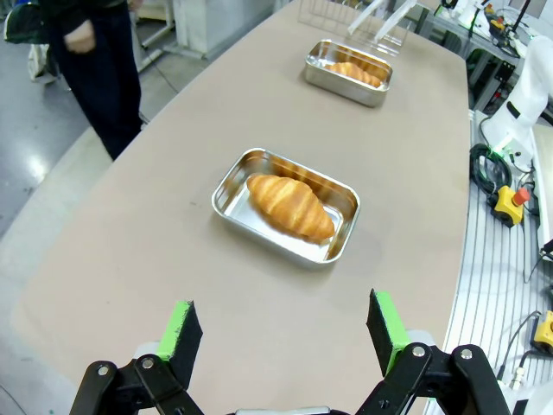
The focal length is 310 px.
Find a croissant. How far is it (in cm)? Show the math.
Pixel: (285, 199)
Endpoints: (247, 182), (333, 225)
Size in pixels = sqrt((333 - 247)^2 + (225 - 182)^2) = 96 px
Actual size ≈ 14.3 cm
Distance from the camera = focal length * actual size / size in pixels = 310 * 14.3 / 96 = 46.2 cm
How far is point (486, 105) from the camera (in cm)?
176.5
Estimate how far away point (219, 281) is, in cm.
41.3
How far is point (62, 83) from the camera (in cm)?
179.7
